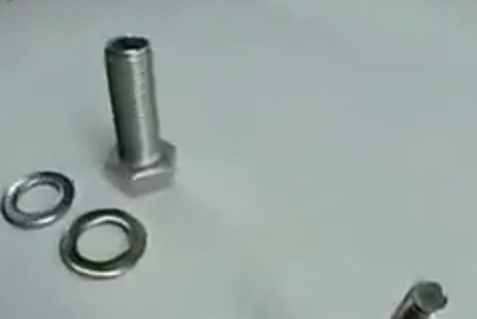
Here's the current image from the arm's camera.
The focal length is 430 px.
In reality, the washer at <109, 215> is 0.03 m wide.
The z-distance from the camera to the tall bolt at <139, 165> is 0.18 m.
